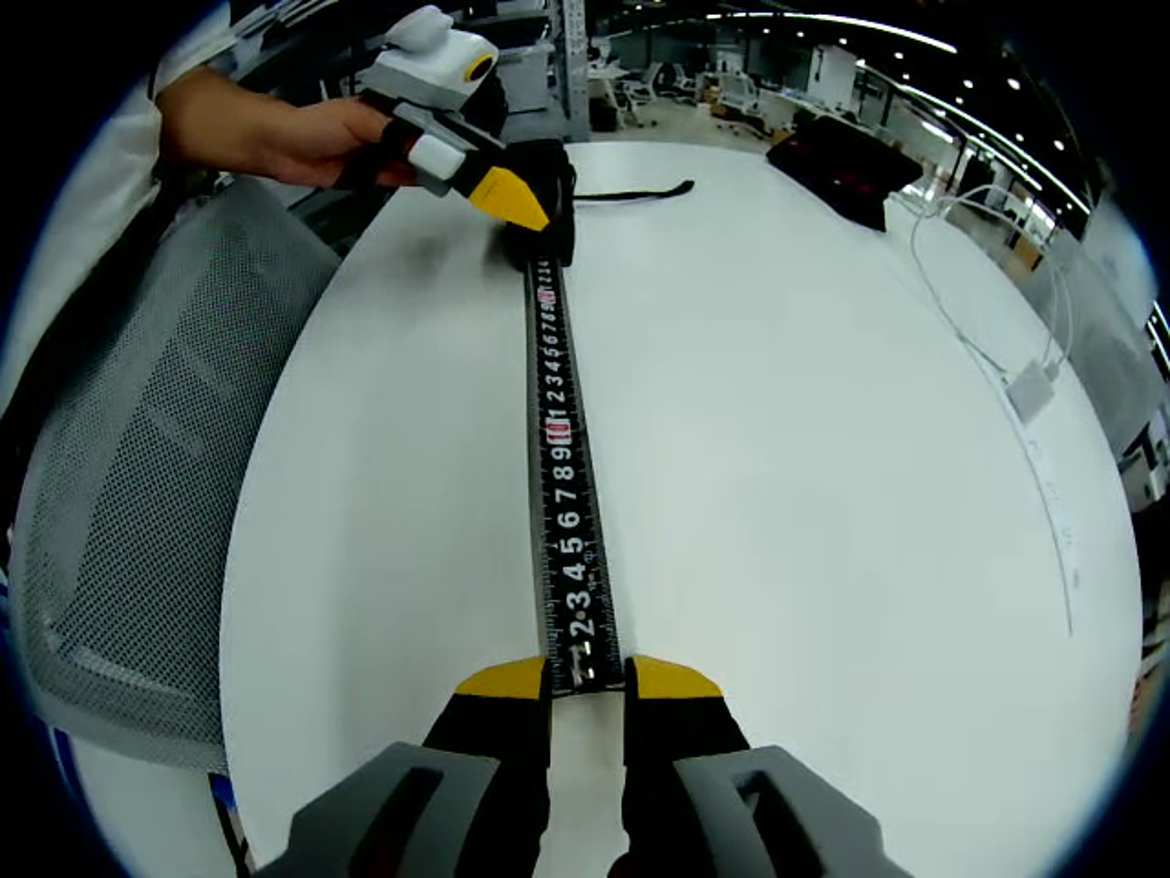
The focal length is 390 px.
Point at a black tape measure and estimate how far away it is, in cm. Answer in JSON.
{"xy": [582, 650], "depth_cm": 11.0}
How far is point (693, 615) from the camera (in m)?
0.14
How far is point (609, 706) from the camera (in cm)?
12.1
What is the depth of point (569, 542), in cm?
13.1
